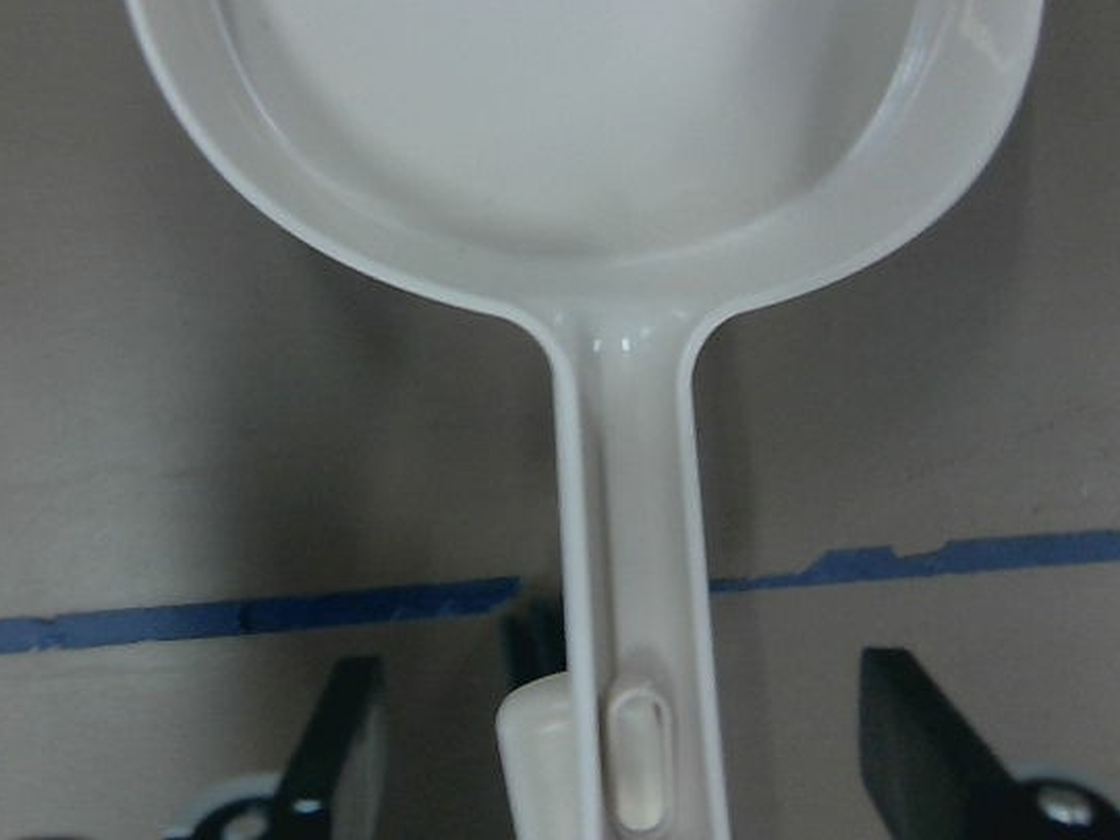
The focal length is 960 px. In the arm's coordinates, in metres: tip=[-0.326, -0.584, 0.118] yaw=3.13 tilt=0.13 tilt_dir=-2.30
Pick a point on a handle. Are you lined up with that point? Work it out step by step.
Handle: at (633, 532)
Going straight down, the gripper lands at: (591, 622)
Offset right in the picture ≈ 0.011 m
Offset up in the picture ≈ 0.017 m
Picture right, in the arm's axes = (cos(yaw), sin(yaw)) = (cos(3.13), sin(3.13)) = (-1.000, 0.012)
Picture up, in the arm's axes = (-sin(yaw), cos(yaw)) = (-0.012, -1.000)
Move = offset right × picture right + offset up × picture up = 0.011 × (-1.000, 0.012) + 0.017 × (-0.012, -1.000) = (-0.011, -0.017) m
Goal = tip + move = (-0.326, -0.584) + (-0.011, -0.017) = (-0.337, -0.601) m
Length of the move = √((-0.011)² + (-0.017)²) = 0.02025 m
Lined up (within 0.02 m)? 0.02025 ≥ 0.02, so no
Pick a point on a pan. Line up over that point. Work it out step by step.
Pan: at (581, 52)
Going straight down, the gripper lands at: (591, 622)
Offset right in the picture ≈ 0.009 m
Offset up in the picture ≈ 0.137 m
Picture right, in the arm's axes = (cos(yaw), sin(yaw)) = (cos(3.13), sin(3.13)) = (-1.000, 0.012)
Picture up, in the arm's axes = (-sin(yaw), cos(yaw)) = (-0.012, -1.000)
Move = offset right × picture right + offset up × picture up = 0.009 × (-1.000, 0.012) + 0.137 × (-0.012, -1.000) = (-0.011, -0.137) m
Goal = tip + move = (-0.326, -0.584) + (-0.011, -0.137) = (-0.337, -0.721) m
Length of the move = √((-0.011)² + (-0.137)²) = 0.137 m
Lined up before moving (within 0.02 m)? 0.137 ≥ 0.02, so no
